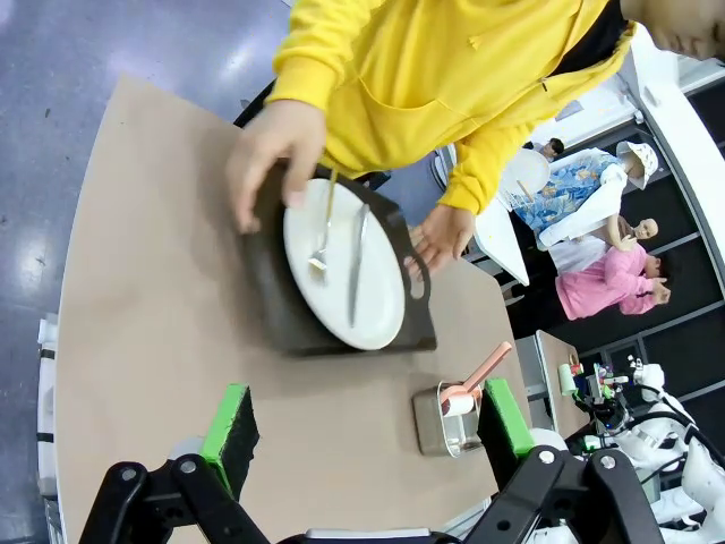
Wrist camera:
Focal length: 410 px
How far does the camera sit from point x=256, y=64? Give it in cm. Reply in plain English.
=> The scene depth at point x=256, y=64 is 208.4 cm.
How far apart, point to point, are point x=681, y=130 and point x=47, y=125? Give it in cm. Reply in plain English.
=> A string stretched from point x=681, y=130 to point x=47, y=125 would measure 559.9 cm.
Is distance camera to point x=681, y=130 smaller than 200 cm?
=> No.
